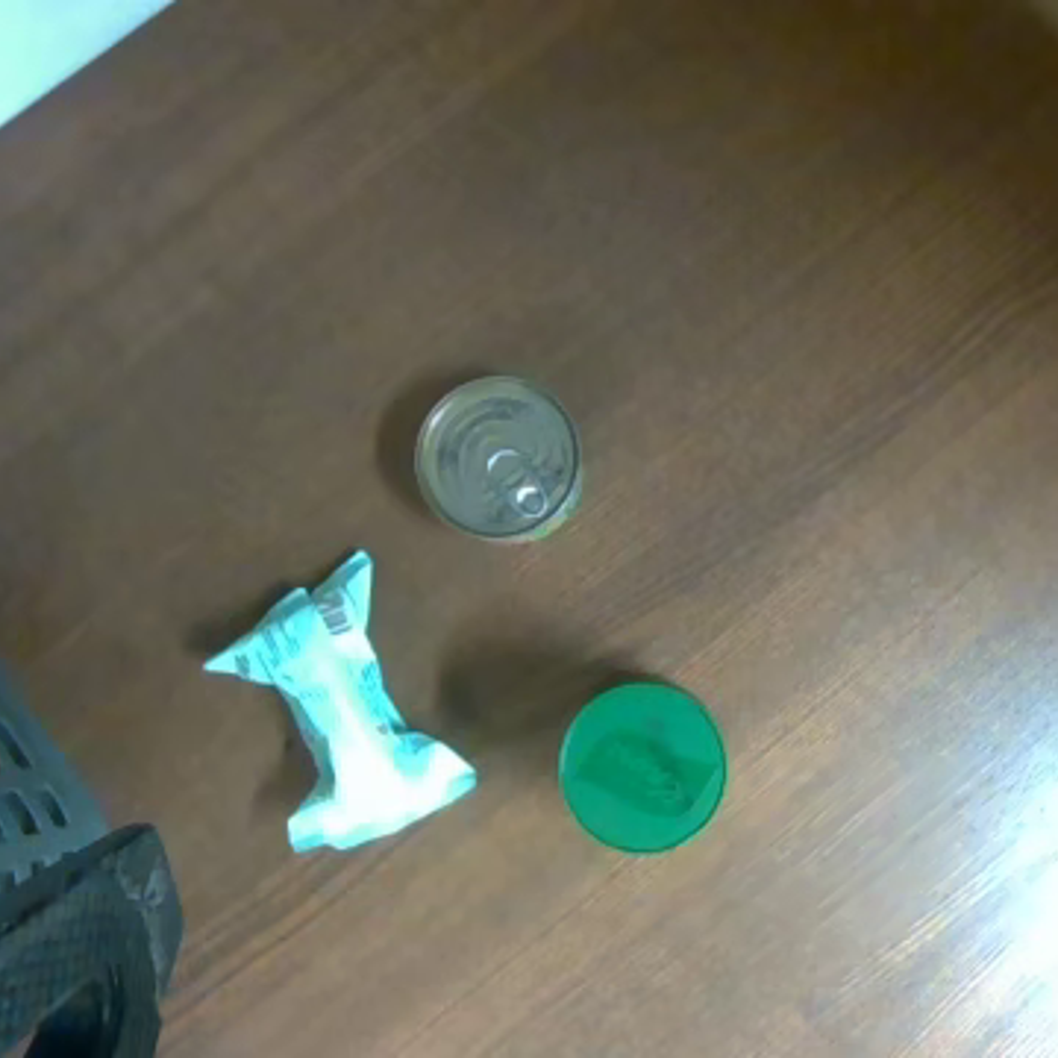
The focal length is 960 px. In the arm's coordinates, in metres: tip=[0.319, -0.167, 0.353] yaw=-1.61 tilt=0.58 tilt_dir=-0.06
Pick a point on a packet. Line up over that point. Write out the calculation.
Packet: pixel (392, 777)
Where the gripper would land: (659, 727)
Error right in the image: about -0.115 m
Error up in the image: about -0.025 m
Image right, in the arm's axes = (cos(yaw), sin(yaw)) = (cos(-1.61), sin(-1.61)) = (-0.039, -0.999)
Image up, in the arm's axes = (-sin(yaw), cos(yaw)) = (0.999, -0.039)
Move = error right * image right + error up * image up = -0.115 * (-0.039, -0.999) + (-0.025) * (0.999, -0.039) = (-0.020, 0.116) m
Goal = tip + move = (0.319, -0.167) + (-0.020, 0.116) = (0.299, -0.051) m
Length of the move = sqrt((-0.020)^2 + 0.116^2) = 0.118 m
Lined up before the move (within 0.02 m)? 0.118 >= 0.02, so no
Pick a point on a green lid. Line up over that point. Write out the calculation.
Green lid: pixel (639, 759)
Where the gripper would land: (659, 727)
Error right in the image: about -0.008 m
Error up in the image: about -0.012 m
Image right, in the arm's axes = (cos(yaw), sin(yaw)) = (cos(-1.61), sin(-1.61)) = (-0.039, -0.999)
Image up, in the arm's axes = (-sin(yaw), cos(yaw)) = (0.999, -0.039)
Move = error right * image right + error up * image up = -0.008 * (-0.039, -0.999) + (-0.012) * (0.999, -0.039) = (-0.012, 0.008) m
Goal = tip + move = (0.319, -0.167) + (-0.012, 0.008) = (0.307, -0.159) m
Length of the move = sqrt((-0.012)^2 + 0.008^2) = 0.014 m
Lined up before the move (within 0.02 m)? 0.014 < 0.02, so yes
